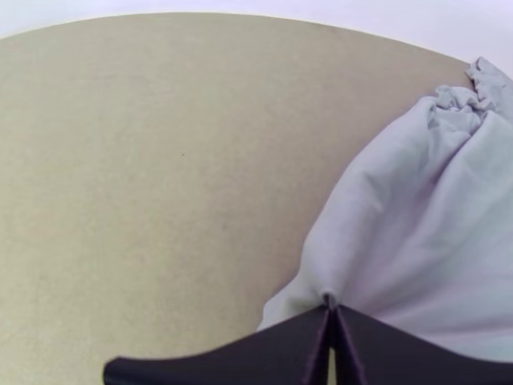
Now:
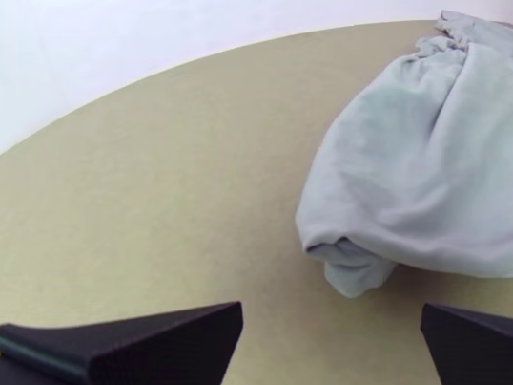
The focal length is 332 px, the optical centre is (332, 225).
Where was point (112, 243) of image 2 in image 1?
[50, 198]
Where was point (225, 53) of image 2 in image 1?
[243, 18]
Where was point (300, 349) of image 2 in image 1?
hidden
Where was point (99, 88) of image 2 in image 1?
[106, 7]
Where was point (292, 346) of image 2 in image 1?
hidden
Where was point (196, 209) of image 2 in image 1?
[140, 194]
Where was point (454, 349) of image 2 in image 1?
on the gripper
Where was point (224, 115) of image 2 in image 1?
[209, 91]
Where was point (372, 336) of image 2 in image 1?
out of view
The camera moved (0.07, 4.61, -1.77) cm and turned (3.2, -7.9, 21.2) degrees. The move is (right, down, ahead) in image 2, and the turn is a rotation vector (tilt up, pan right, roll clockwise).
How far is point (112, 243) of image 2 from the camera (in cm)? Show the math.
Match in image 1: (50, 198)
Lens distortion: too large to triangulate
Depth by eye ~ 21.1 cm
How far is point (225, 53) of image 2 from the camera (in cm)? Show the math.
Match in image 1: (243, 18)
Lens distortion: too large to triangulate
Depth by eye ~ 41.0 cm
